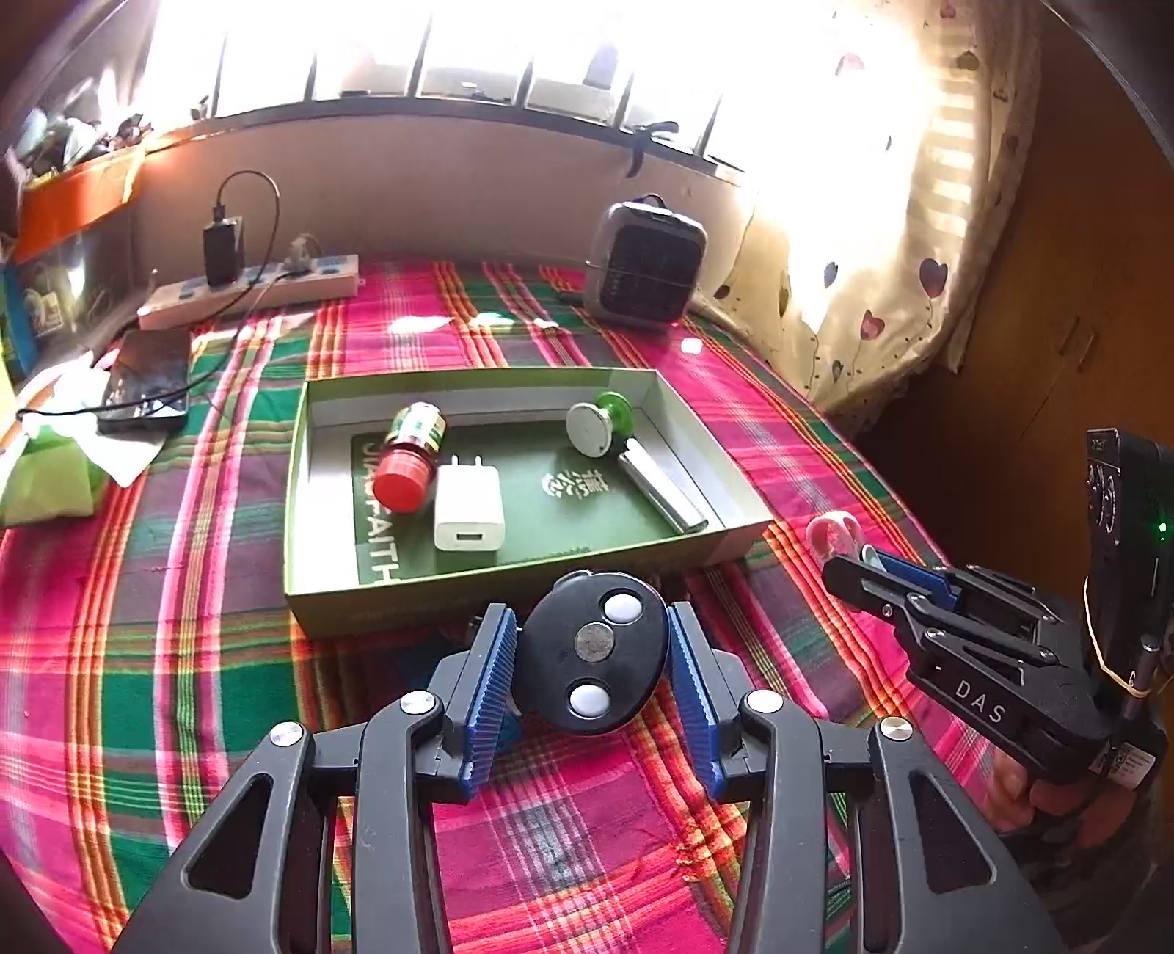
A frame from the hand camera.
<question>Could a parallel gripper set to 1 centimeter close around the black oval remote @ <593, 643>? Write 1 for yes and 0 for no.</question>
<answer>0</answer>
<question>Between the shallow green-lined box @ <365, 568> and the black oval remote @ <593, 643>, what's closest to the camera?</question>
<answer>the black oval remote</answer>
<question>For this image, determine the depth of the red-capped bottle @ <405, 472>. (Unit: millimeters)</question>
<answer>approximately 199 millimeters</answer>
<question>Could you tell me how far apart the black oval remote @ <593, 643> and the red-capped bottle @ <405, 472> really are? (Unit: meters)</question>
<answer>approximately 0.134 meters</answer>
